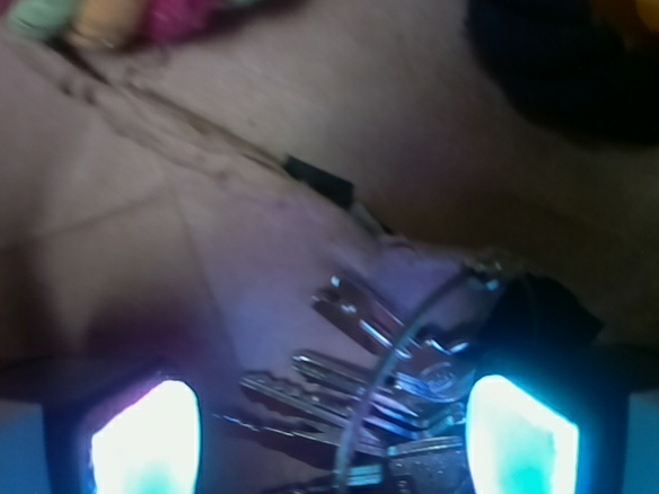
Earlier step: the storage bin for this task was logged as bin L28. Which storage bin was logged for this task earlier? The storage bin logged earlier was bin L28.
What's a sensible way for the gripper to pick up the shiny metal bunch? Close gently around the middle of the bunch and lift slowly so the loose metal pieces don't slip or snag.
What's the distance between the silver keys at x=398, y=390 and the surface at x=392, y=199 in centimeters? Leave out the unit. 3.7
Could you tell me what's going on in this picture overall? It's a dim, blurry close-up of a pale surface with a cluster of shiny silver metal pieces lying on it. A thin stick-like item with a black section lies above them, and some colourful items peek in at the top left. Bright bluish-white light glows at the bottom edge.
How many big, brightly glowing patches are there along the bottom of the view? There are two big glowing patches, one on the left and one on the right.
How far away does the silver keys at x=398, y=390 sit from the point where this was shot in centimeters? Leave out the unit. 7.2
